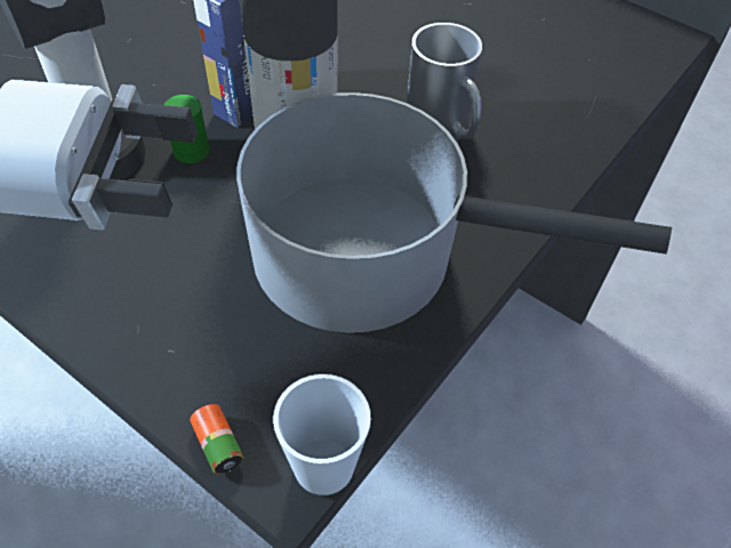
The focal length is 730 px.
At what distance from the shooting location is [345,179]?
0.781 m

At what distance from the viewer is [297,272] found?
61.2cm

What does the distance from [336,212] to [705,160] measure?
1.395 meters

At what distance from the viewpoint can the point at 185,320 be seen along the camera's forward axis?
67.5 centimetres

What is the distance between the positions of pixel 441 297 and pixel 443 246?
0.081 m

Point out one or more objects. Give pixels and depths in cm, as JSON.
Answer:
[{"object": "pot", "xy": [372, 204], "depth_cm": 76.1}, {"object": "cup", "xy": [322, 430], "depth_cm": 59.4}, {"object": "battery", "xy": [216, 438], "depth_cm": 57.9}, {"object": "mug", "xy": [447, 81], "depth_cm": 75.1}]

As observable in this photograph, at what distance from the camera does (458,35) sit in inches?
30.86

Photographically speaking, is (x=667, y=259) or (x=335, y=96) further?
(x=667, y=259)

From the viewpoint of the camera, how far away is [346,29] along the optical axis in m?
0.947

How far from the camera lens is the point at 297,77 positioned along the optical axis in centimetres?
67.4

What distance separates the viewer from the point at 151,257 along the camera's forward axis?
0.717 metres

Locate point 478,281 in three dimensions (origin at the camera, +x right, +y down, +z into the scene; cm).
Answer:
(10.9, 0.7, 71.1)

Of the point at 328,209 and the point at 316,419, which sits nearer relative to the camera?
the point at 316,419

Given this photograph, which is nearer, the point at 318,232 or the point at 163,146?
the point at 318,232

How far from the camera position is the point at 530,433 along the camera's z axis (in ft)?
4.486

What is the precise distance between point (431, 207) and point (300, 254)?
0.207 m

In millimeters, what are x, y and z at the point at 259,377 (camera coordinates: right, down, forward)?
(-93, 91, 642)

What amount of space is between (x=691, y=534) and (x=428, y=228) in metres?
0.875
